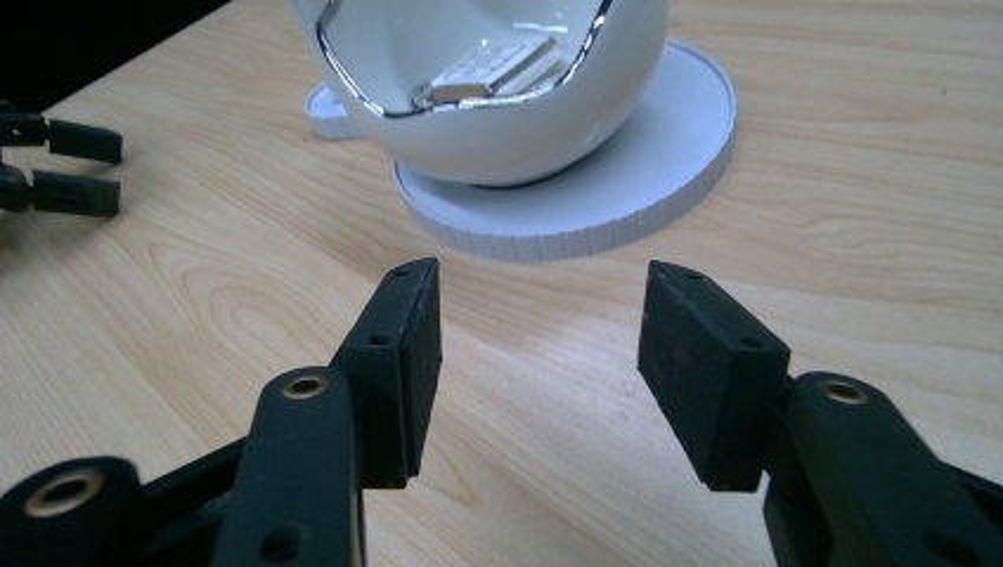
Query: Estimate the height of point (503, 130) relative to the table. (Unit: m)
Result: ~0.060 meters
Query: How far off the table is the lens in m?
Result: ~0.159 meters
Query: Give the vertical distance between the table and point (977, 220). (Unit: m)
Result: ~0.000 meters
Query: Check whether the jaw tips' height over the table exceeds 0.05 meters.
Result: yes
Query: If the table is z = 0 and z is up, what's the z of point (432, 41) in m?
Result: ~0.053 meters
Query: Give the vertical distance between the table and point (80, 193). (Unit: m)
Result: ~0.023 meters
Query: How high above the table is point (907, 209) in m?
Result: ~0.000 meters
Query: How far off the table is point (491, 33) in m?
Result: ~0.047 meters
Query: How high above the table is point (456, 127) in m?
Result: ~0.064 meters
